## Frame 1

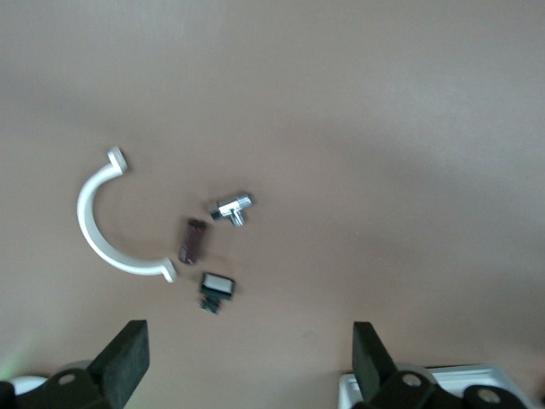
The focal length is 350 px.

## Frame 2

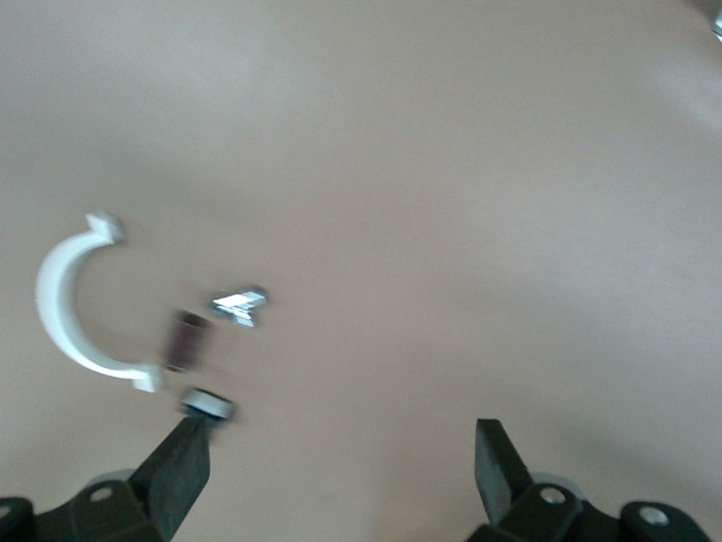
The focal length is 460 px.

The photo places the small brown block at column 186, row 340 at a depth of 20.0 inches.
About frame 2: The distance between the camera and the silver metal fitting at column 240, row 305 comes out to 19.5 inches.
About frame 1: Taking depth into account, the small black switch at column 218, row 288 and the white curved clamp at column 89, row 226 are 8.0 inches apart.
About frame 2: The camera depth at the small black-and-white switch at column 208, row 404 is 20.4 inches.
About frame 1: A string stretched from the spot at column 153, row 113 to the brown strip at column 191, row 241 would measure 7.1 inches.
